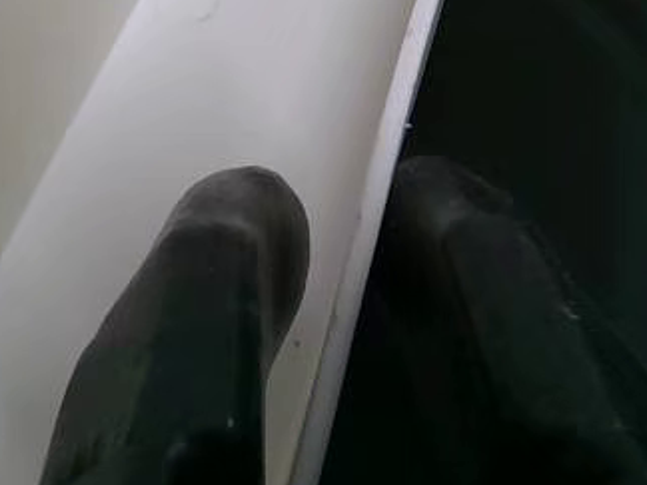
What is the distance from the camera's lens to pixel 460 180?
0.281 feet

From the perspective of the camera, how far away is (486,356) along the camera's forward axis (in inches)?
2.55

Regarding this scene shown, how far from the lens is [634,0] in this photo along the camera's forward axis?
0.170 metres

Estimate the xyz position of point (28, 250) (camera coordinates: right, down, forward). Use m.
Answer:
(-0.055, 0.002, 0.146)

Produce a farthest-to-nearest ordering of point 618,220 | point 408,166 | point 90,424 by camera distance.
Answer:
1. point 618,220
2. point 408,166
3. point 90,424

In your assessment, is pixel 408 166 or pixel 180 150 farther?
pixel 180 150

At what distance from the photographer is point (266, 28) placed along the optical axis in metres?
0.162

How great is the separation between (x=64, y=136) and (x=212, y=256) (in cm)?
9.9

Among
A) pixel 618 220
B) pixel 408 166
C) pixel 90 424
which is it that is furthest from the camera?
pixel 618 220

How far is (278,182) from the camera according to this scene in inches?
3.55

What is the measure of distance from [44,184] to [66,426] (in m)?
0.099

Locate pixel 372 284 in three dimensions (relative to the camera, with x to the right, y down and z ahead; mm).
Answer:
(5, 5, 91)

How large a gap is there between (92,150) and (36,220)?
0.018 metres

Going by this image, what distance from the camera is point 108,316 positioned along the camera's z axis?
7.1 cm

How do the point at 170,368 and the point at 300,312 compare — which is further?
the point at 300,312

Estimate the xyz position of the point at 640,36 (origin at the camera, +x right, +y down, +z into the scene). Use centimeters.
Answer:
(6.4, -4.2, 16.5)

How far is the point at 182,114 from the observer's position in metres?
0.157

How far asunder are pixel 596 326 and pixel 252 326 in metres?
0.027

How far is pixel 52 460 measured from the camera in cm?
6.3

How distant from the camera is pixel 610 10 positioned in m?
0.168

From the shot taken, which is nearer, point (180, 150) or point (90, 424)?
point (90, 424)

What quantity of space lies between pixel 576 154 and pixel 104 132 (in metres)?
0.091
